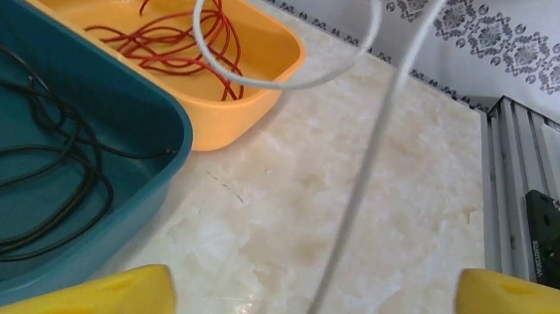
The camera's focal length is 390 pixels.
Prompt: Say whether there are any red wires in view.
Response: Yes, there are.

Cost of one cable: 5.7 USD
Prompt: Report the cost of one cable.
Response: One cable costs 5.7 USD.

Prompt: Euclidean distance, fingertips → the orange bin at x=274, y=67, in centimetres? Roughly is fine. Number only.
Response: 33

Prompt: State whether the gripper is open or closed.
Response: Open

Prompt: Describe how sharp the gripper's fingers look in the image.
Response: Blurry and out of focus

